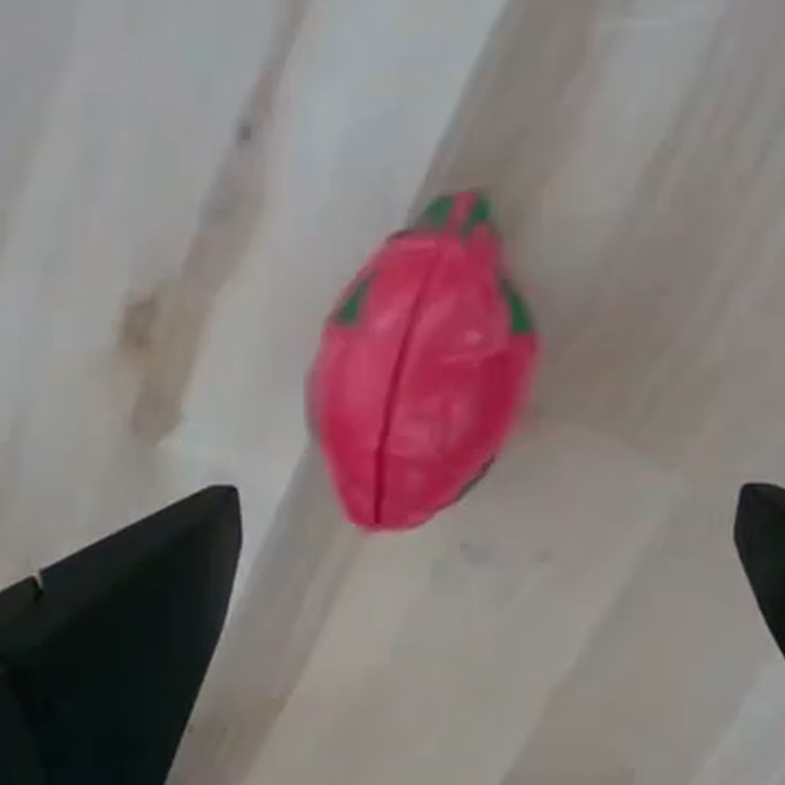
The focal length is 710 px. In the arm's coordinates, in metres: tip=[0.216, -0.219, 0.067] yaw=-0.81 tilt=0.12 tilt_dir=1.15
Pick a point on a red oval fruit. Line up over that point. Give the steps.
Red oval fruit: at (419, 378)
Going straight down, the gripper lands at: (489, 450)
Error right in the picture ≈ -0.014 m
Error up in the picture ≈ 0.016 m
Picture right, in the arm's axes = (cos(yaw), sin(yaw)) = (cos(-0.81), sin(-0.81)) = (0.689, -0.724)
Picture up, in the arm's axes = (-sin(yaw), cos(yaw)) = (0.724, 0.689)
Move = error right × picture right + error up × picture up = -0.014 × (0.689, -0.724) + 0.016 × (0.724, 0.689) = (0.002, 0.021) m
Goal = tip + move = (0.216, -0.219) + (0.002, 0.021) = (0.218, -0.198) m
Distance to move = √(0.002² + 0.021²) = 0.021 m
Lined up before moving (within 0.02 m)? 0.021 ≥ 0.02, so no
